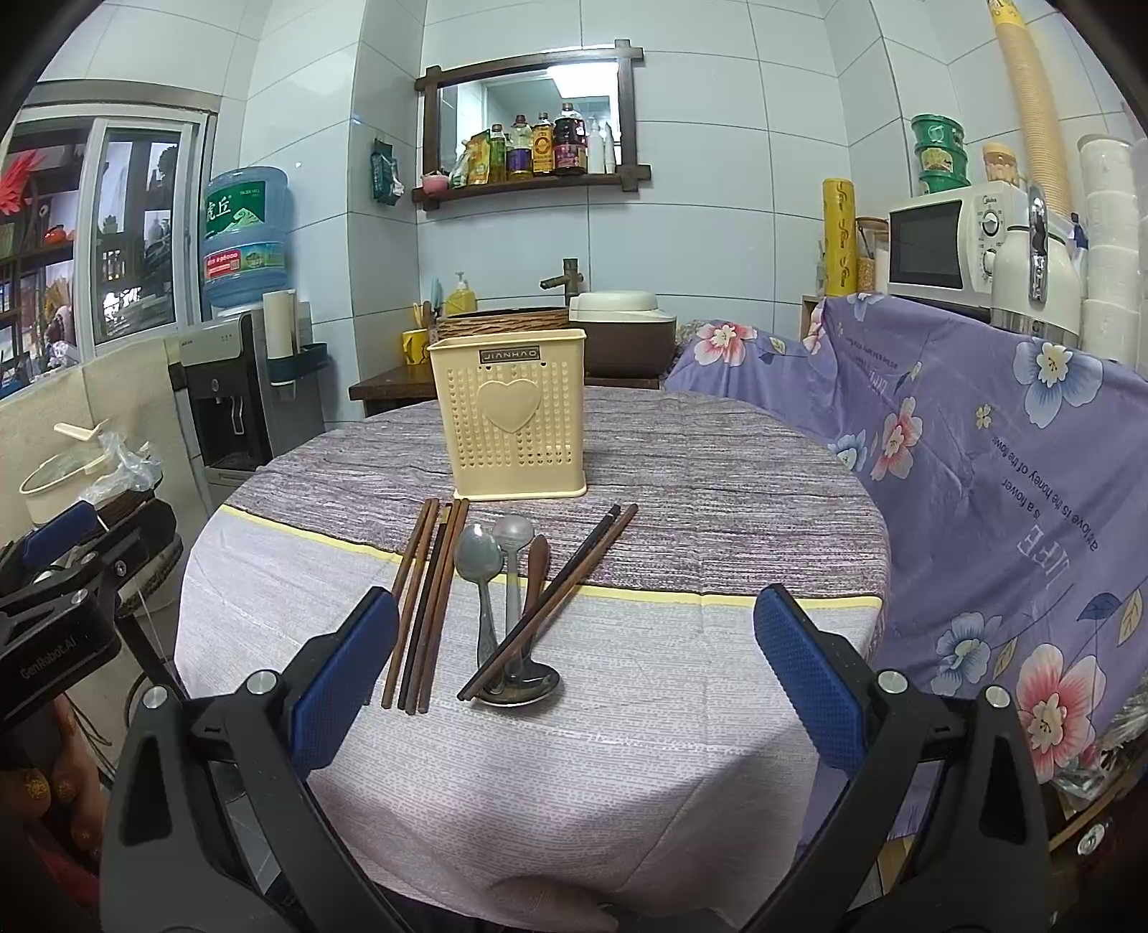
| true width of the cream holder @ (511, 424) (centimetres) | 13 |
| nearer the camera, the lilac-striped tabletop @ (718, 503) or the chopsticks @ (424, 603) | chopsticks |
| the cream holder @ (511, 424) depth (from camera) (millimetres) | 399 |
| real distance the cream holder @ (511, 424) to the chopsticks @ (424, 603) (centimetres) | 18 |
